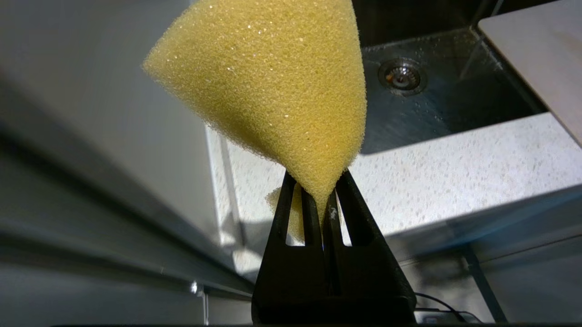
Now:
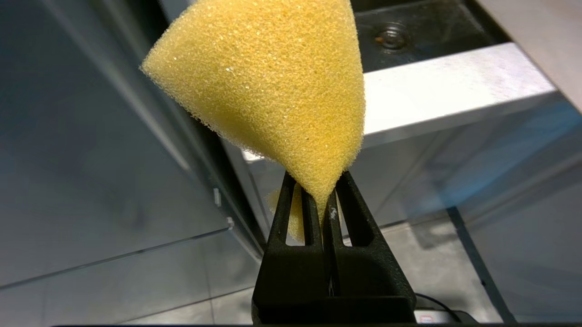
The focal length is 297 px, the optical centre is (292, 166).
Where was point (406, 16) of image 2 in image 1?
[418, 51]
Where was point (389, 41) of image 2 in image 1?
[400, 79]
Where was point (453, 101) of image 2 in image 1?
[480, 193]
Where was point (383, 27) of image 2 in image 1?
[393, 63]
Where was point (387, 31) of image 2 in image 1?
[397, 68]
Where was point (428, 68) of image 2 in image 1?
[450, 147]
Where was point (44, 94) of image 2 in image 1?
out of view
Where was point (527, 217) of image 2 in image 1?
[552, 272]
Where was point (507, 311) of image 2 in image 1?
out of view
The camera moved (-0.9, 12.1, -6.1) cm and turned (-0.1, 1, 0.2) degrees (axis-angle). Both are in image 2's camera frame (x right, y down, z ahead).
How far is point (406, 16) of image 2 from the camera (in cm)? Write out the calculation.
Same point in image 1: (418, 51)
Lens distortion: small
Corrected for the turn = (418, 51) rotated by (0.1, -1, -0.2) degrees = (412, 51)
Parallax in y = 51 - 16 = 35 px
Pixels from centre = 51 - 166 = -115 px
Depth = (focal length * move down - pixels from centre * move ahead) / parallax = (297 * 12.1 - (-115) * (-6.1)) / 35 = (3593.7 - 701.5) / 35 = 2892.2 / 35 = 82.6 cm
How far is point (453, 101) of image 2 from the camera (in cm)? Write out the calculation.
Same point in image 1: (480, 193)
Lens distortion: small
Corrected for the turn = (480, 193) rotated by (0.1, -1, -0.2) degrees = (473, 192)
Parallax in y = 192 - 101 = 91 px
Pixels from centre = 192 - 166 = 26 px
Depth = (focal length * move down - pixels from centre * move ahead) / parallax = (297 * 12.1 - 26 * (-6.1)) / 91 = (3593.7 - (-158.6)) / 91 = 3752.3 / 91 = 41.2 cm
